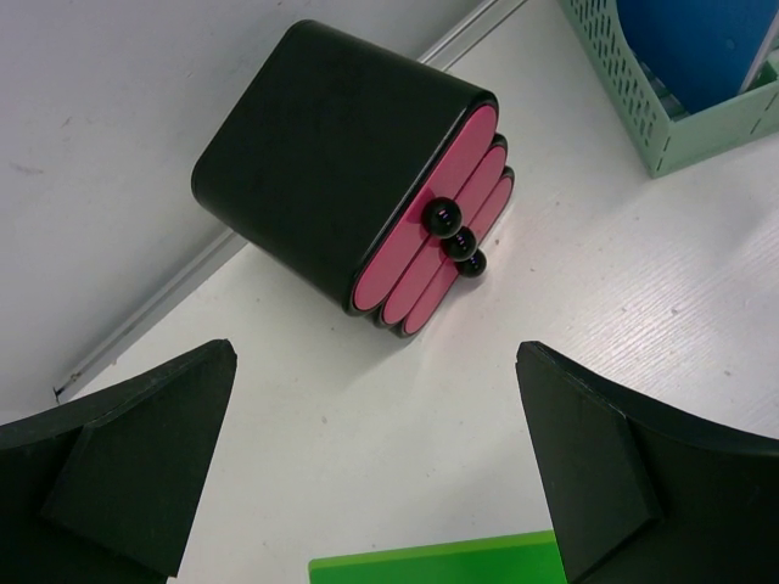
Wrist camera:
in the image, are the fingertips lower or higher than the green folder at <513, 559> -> Higher
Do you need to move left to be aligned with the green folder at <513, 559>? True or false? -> False
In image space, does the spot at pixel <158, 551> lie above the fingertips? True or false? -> False
